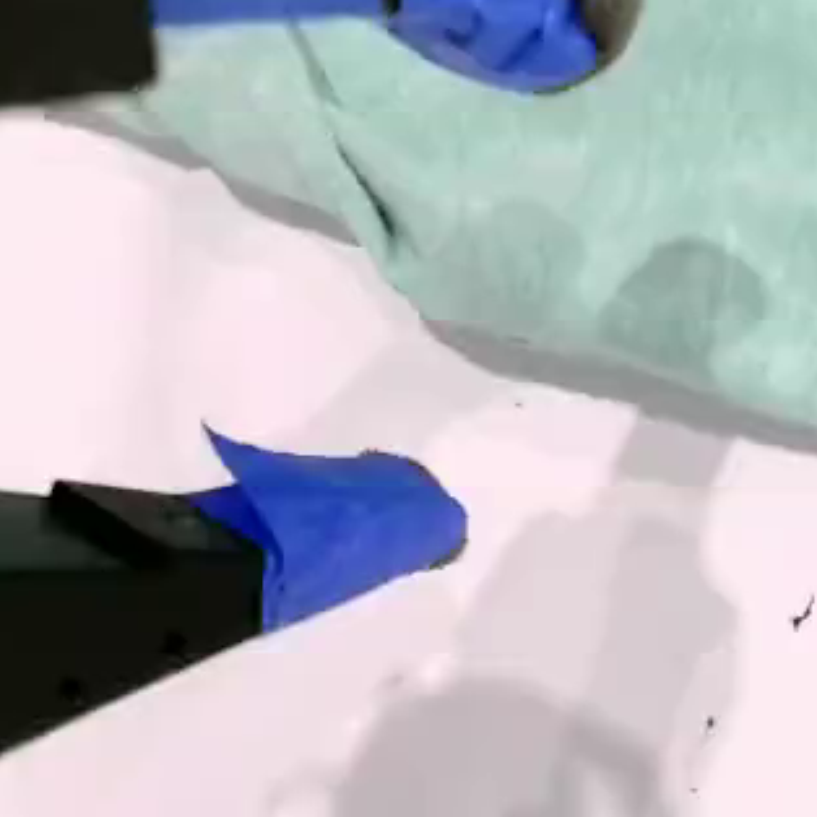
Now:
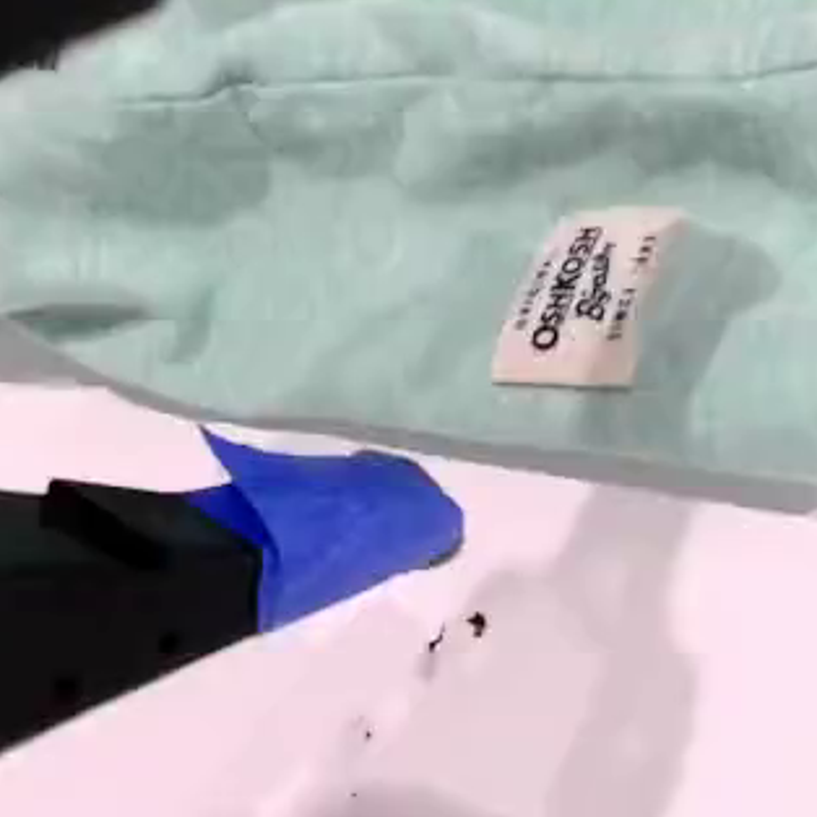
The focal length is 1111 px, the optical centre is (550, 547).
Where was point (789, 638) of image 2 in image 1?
out of view
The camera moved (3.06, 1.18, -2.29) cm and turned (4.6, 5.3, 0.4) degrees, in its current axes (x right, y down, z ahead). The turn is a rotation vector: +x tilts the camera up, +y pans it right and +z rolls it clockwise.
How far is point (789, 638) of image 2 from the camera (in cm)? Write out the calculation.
In image 1: out of view, so can't triangulate
Depth by eye ≈ 12.3 cm
